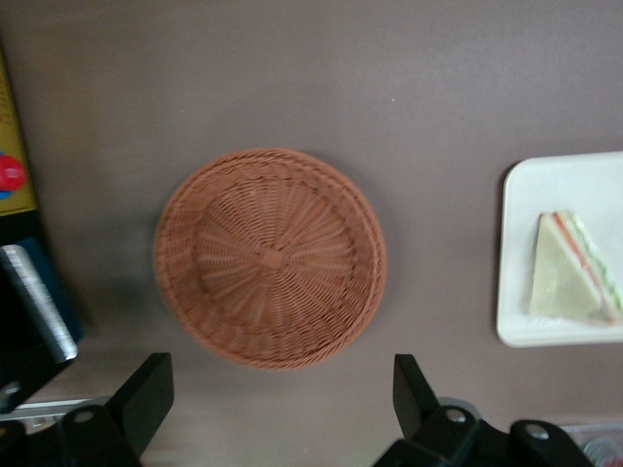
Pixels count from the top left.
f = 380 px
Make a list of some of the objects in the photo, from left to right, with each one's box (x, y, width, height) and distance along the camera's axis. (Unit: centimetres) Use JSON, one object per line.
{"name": "brown wicker basket", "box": [155, 149, 231, 220], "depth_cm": 51.1}
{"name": "white square plate", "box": [496, 152, 127, 194], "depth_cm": 48.6}
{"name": "sandwich", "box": [530, 211, 93, 113], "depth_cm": 51.9}

